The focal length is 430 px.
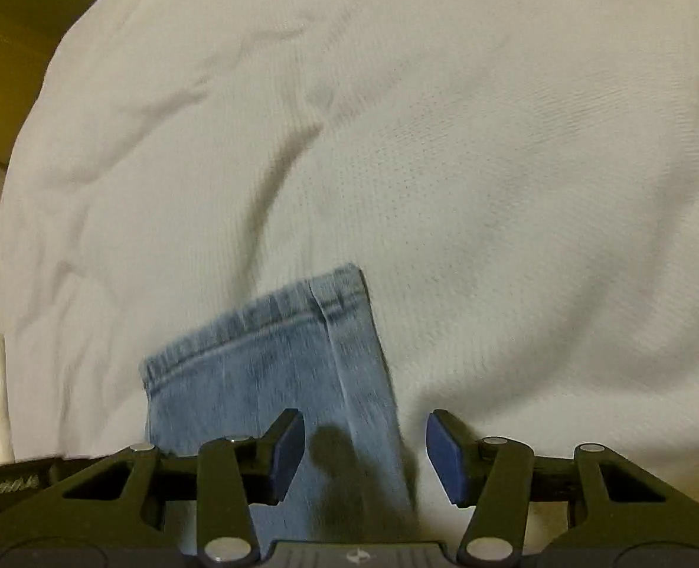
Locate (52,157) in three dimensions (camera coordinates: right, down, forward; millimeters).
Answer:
(-376, -171, 462)

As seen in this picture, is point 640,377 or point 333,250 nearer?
point 640,377

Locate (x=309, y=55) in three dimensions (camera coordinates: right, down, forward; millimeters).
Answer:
(-23, -132, 233)

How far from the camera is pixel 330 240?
0.197 metres

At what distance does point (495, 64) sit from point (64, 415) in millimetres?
393

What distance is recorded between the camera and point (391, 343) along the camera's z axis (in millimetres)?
169

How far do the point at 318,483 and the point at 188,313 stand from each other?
12.4 cm

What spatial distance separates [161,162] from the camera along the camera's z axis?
29.9cm

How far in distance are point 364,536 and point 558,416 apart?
0.088 m

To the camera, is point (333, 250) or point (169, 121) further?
point (169, 121)

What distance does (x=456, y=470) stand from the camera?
0.098 meters

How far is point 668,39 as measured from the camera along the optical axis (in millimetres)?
120

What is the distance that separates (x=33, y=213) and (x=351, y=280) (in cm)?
49.7

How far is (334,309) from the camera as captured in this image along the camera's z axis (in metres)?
0.183

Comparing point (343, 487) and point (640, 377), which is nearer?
point (640, 377)

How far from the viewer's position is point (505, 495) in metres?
0.071

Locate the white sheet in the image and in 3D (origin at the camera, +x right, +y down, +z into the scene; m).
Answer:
(482, 156), at (0.050, -0.050, 0.161)

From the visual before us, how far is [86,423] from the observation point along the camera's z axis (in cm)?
28.8
